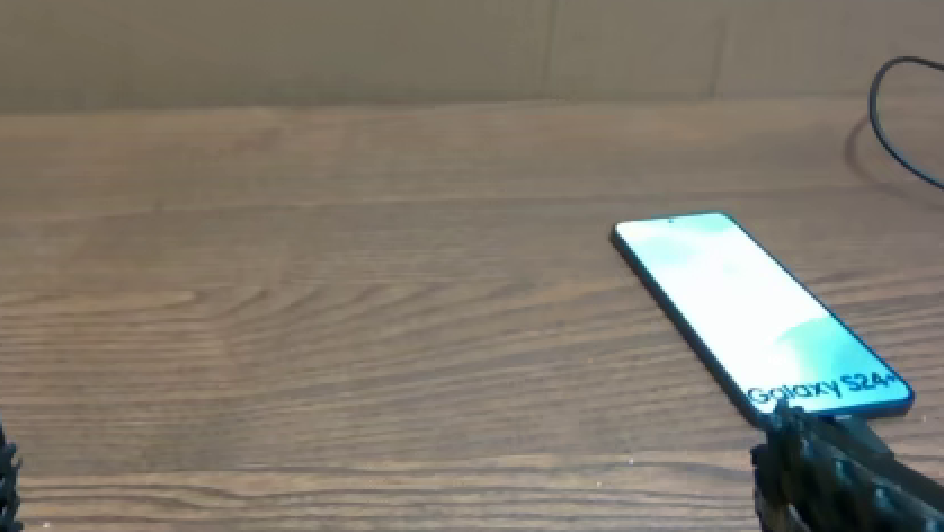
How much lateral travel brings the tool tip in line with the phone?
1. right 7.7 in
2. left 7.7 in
1.

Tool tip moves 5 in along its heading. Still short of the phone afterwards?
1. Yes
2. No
1.

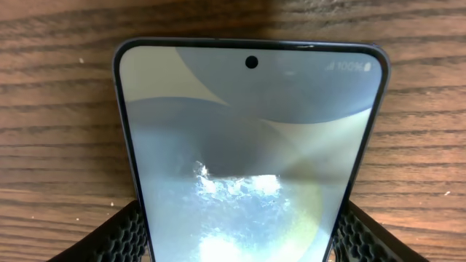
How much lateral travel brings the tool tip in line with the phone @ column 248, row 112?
Right 0.2 in

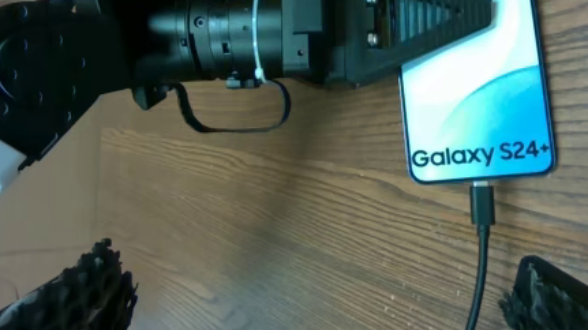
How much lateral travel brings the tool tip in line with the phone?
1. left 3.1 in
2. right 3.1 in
2.

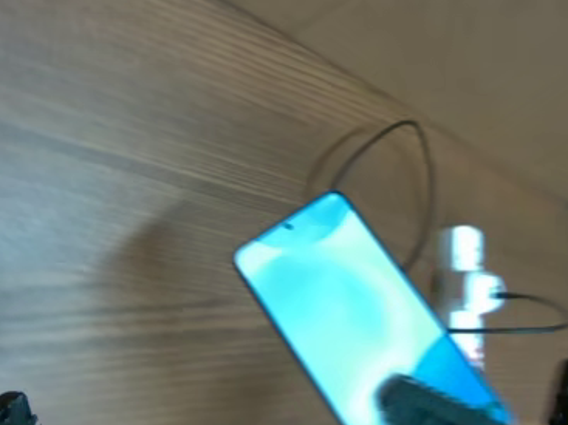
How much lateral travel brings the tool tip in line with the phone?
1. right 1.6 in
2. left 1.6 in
1.

